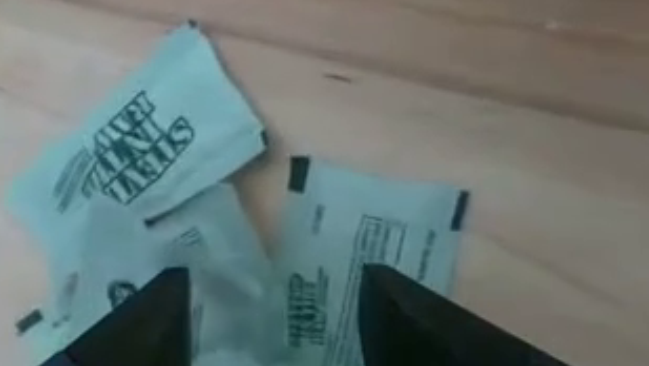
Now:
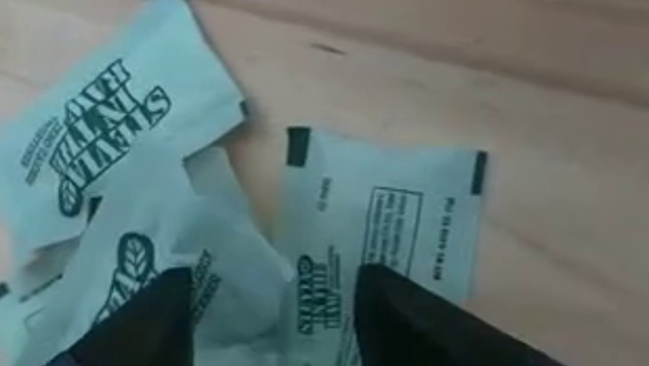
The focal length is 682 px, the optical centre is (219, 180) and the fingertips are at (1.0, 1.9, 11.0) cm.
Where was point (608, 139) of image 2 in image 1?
[599, 162]
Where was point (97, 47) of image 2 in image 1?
[123, 80]
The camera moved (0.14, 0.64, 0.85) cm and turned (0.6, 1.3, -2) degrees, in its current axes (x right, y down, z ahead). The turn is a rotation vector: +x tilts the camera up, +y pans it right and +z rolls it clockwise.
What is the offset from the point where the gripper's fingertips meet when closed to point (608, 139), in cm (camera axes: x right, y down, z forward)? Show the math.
Match in image 1: (599, 162)
Lens distortion: small
Corrected for the turn = (599, 162) rotated by (-0.6, -1.3, 2) degrees = (579, 182)
Disparity in y = 182 - 139 = 43 px
Pixels from centre = 182 - 180 = 2 px
Depth = (focal length · move down - pixels from centre · move ahead) / disparity = (682 · 0.64 - 2 · 0.85) / 43 = (436.48 - 1.7) / 43 = 434.78 / 43 = 10.1 cm
Right of the camera = (x - centre x) · depth / focal length = (608 - 219) · 10.1 / 682 = 5.8 cm
Down from the camera = (y - centre y) · depth / focal length = (139 - 180) · 10.1 / 682 = -0.6 cm
Offset = (right, down, depth) - fingertips = (5.8, -0.6, 10.1) - (1.0, 1.9, 11.0) = (4.8, -2.5, -0.9) cm
Between the fingers? no
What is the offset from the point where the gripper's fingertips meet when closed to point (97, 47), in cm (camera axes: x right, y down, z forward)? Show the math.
Match in image 1: (123, 80)
Lens distortion: small
Corrected for the turn = (123, 80) rotated by (-0.6, -1.3, 2) degrees = (111, 83)
Disparity in y = 83 - 47 = 36 px
Pixels from centre = 83 - 180 = -97 px
Depth = (focal length · move down - pixels from centre · move ahead) / disparity = (682 · 0.64 - (-97) · 0.85) / 36 = (436.48 - (-82.45)) / 36 = 518.93 / 36 = 14.4 cm
Right of the camera = (x - centre x) · depth / focal length = (97 - 219) · 14.4 / 682 = -2.6 cm
Down from the camera = (y - centre y) · depth / focal length = (47 - 180) · 14.4 / 682 = -2.8 cm
Offset = (right, down, depth) - fingertips = (-2.6, -2.8, 14.4) - (1.0, 1.9, 11.0) = (-3.6, -4.7, 3.4) cm
Between the fingers? no
